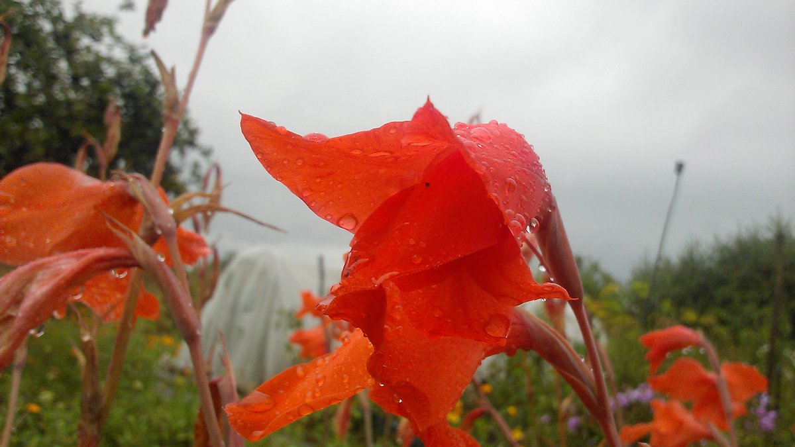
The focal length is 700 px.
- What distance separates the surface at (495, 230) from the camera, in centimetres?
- I'd estimate 15.9 cm.
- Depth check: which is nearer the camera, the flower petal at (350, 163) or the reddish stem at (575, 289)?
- The flower petal.
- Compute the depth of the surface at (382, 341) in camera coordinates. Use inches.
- 5.9 in or so.
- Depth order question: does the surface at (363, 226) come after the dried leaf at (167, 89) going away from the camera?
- nope
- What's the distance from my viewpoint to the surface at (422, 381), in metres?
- 0.155 m.
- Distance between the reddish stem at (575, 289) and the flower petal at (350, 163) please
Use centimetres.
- 7.3 cm or so.
